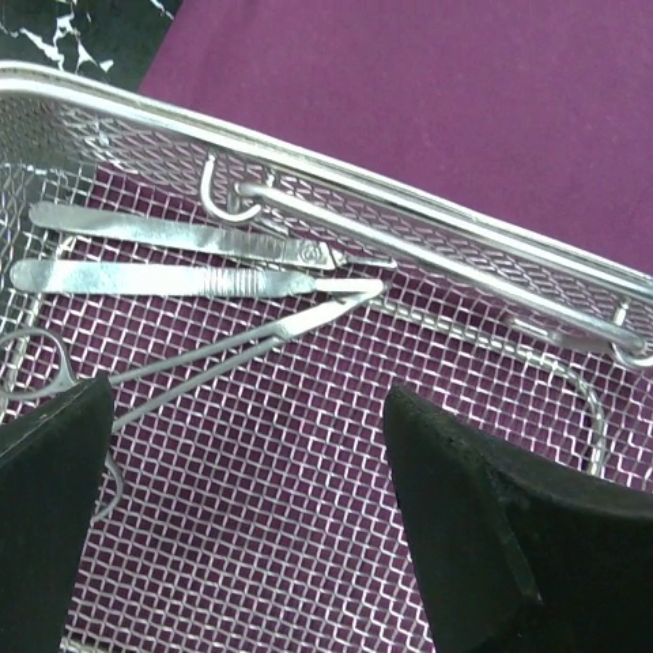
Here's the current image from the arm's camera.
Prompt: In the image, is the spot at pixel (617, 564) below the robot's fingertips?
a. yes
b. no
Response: a

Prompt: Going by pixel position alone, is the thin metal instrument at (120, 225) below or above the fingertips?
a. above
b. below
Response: a

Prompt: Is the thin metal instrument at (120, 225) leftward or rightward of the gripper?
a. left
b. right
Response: a

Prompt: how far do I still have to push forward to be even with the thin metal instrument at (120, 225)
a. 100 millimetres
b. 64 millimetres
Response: b

